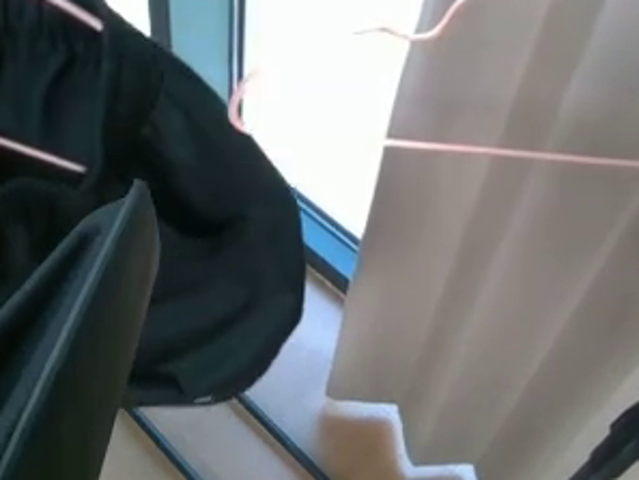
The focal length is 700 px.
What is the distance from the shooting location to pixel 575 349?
916 millimetres

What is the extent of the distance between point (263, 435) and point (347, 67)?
70.5cm

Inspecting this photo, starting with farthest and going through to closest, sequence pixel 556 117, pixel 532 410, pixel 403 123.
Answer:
pixel 532 410 → pixel 403 123 → pixel 556 117

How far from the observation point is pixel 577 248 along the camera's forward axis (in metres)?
0.822

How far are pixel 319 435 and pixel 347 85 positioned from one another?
0.667 meters

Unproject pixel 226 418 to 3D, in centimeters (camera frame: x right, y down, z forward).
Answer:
(-17.4, 34.1, 133.9)

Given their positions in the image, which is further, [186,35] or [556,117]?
[186,35]

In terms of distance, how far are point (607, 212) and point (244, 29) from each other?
0.907m

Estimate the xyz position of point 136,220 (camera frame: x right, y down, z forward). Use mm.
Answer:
(-36, -4, 141)

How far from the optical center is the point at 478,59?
75.2cm

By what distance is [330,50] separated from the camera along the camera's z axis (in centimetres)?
128.4

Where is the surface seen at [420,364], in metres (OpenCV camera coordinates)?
(0.178, 0.218, 1.208)

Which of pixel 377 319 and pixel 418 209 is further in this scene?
pixel 377 319

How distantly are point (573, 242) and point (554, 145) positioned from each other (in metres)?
0.161

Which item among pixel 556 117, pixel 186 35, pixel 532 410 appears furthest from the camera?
pixel 186 35

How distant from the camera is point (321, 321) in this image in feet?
4.918

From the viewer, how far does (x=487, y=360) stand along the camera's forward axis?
101.7cm

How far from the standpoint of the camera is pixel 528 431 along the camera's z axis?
3.473 feet

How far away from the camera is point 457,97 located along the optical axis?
31.27 inches

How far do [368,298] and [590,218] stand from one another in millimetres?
406

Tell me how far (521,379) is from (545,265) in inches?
10.84

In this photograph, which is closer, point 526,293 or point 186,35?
point 526,293

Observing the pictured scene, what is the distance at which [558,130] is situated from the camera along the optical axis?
689 mm
